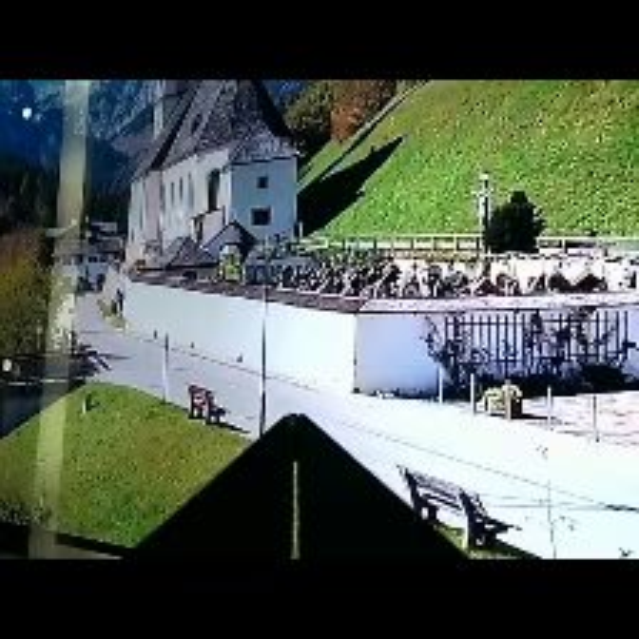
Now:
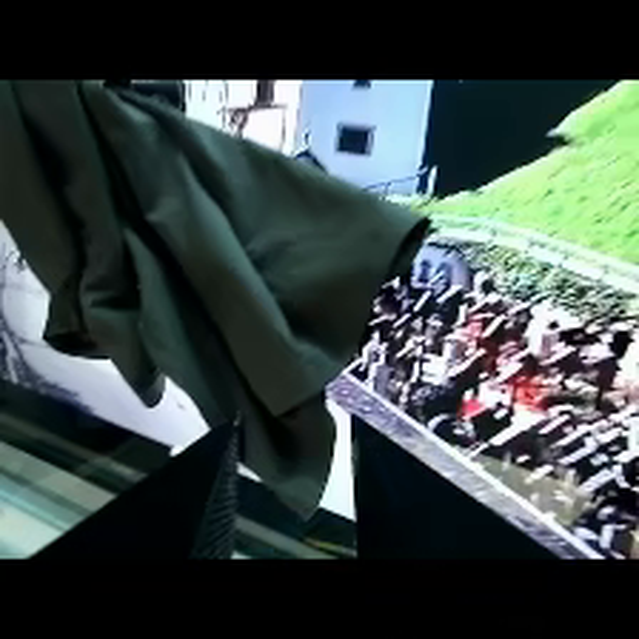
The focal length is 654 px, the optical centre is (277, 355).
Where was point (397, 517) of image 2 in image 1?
on the gripper
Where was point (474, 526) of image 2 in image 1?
on the gripper
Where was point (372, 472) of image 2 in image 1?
on the gripper
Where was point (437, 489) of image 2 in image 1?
on the gripper
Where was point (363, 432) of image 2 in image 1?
on the gripper
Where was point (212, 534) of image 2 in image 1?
on the gripper
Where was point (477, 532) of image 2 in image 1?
on the gripper
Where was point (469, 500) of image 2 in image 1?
on the gripper
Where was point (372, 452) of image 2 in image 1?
on the gripper
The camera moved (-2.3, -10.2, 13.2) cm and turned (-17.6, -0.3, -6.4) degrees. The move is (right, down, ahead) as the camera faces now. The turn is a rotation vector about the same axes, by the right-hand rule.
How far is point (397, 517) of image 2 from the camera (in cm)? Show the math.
Same point in image 1: it moves with the camera, so can't triangulate
Depth ≈ 11.8 cm
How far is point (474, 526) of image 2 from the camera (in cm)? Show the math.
Same point in image 1: it moves with the camera, so can't triangulate
Depth ≈ 10.9 cm
